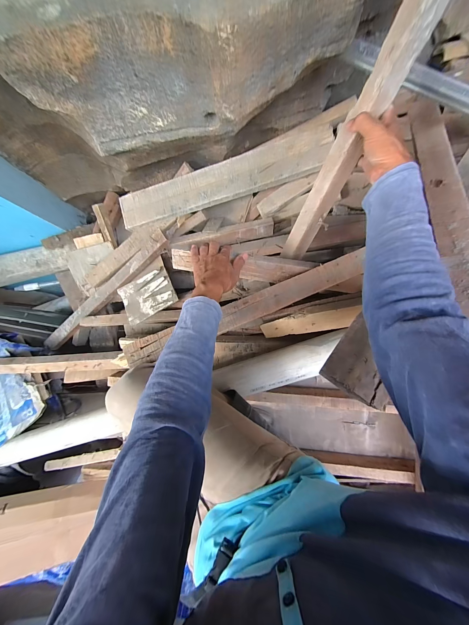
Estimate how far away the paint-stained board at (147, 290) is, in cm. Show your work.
Edge pixels: (123, 305), (169, 278)
Real size ≈ 18.8 cm
Size in the image = sqrt((169 - 123)^2 + (305 - 278)^2) = 53 px
Focal length ≈ 240 px
Distance = focal length * real size / size in the image = 240 * 18.8 / 53 = 85.1 cm
